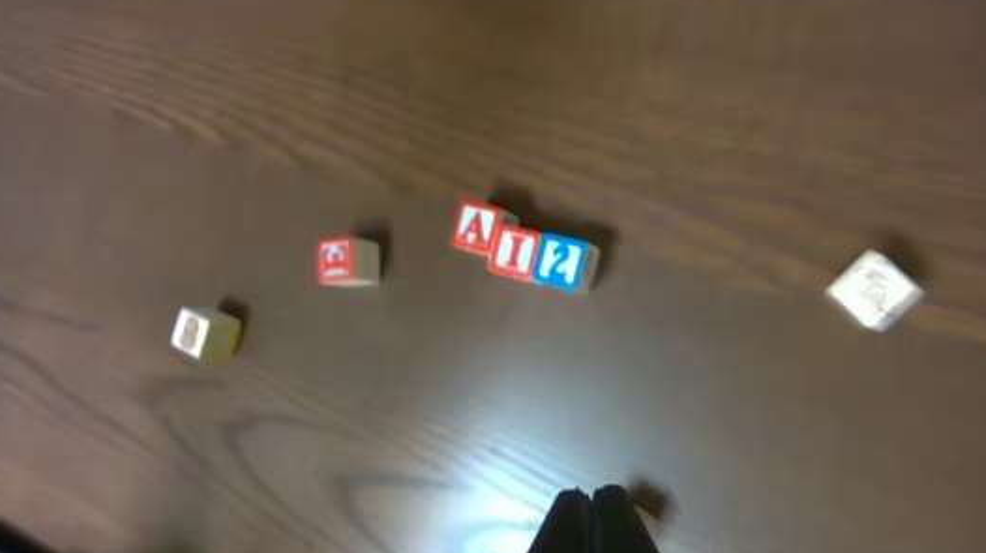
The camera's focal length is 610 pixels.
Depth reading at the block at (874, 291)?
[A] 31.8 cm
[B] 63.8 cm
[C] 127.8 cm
[A]
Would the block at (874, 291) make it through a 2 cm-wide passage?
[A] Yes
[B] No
[B]
